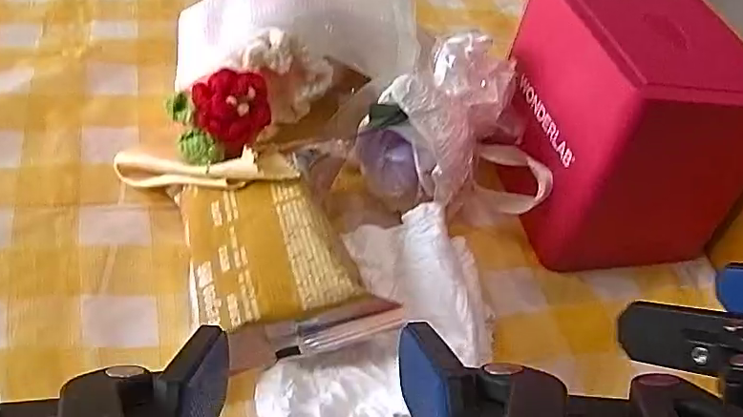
Accounting for perspective, the smaller of the crochet flower and the red cube box at x=652, y=117 is the crochet flower.
The side of the image the crochet flower must move toward to reach the red cube box at x=652, y=117 is the right.
